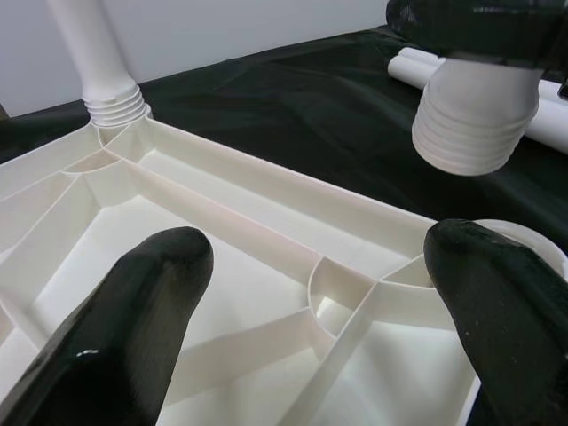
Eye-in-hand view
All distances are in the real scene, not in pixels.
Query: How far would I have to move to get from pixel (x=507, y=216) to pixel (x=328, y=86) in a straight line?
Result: 24.6 centimetres.
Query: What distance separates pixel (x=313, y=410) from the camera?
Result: 15.1 centimetres.
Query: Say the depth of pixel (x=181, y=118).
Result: 37.3 centimetres.
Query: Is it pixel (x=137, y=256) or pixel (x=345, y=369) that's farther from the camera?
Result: Pixel (x=345, y=369).
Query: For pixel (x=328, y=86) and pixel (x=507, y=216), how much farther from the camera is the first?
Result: 16.5 centimetres.
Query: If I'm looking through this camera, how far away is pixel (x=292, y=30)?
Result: 52.9 centimetres.
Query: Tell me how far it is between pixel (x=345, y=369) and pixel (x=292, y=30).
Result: 49.9 centimetres.
